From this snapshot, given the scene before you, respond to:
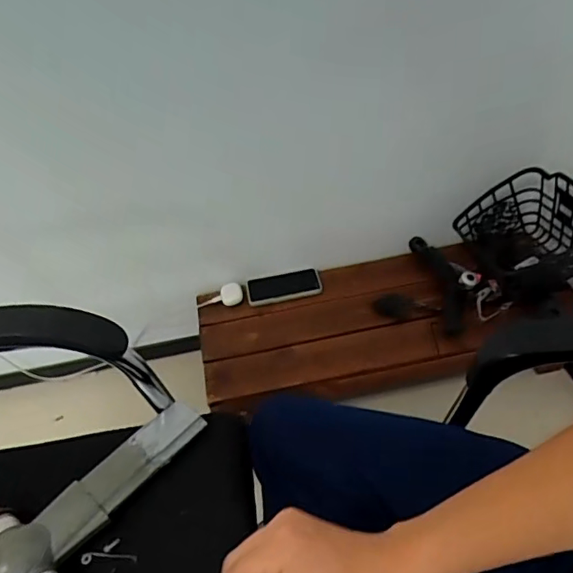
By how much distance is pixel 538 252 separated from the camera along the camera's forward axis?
3.661 feet

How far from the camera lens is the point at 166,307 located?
3.984ft

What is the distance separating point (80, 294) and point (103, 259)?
0.417ft

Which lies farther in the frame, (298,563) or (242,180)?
(242,180)

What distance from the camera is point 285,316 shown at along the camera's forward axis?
1119 millimetres

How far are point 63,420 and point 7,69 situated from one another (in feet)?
2.54

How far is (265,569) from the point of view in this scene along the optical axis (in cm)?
32.8

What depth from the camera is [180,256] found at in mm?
1067

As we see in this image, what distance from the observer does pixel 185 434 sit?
1.981 ft

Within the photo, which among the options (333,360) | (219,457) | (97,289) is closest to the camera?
(219,457)

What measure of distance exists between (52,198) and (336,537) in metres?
0.86

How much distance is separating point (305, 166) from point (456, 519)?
53.7 centimetres

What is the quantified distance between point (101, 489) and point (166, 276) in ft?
2.04

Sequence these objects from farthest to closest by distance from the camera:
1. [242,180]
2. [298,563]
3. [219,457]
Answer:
[242,180] > [219,457] > [298,563]

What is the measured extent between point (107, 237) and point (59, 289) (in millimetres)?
199

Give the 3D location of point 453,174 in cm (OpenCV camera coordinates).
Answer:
(31.8, -21.3, 99.3)

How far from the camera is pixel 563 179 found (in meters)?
0.99

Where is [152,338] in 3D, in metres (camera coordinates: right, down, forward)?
(-0.331, 0.128, 1.281)

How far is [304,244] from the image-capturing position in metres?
1.08

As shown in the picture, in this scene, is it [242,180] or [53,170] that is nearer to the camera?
[242,180]

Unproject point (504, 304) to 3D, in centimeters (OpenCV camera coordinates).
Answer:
(44.7, 3.6, 106.6)

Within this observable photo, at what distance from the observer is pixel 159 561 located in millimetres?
538

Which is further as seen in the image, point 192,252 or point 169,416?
point 192,252
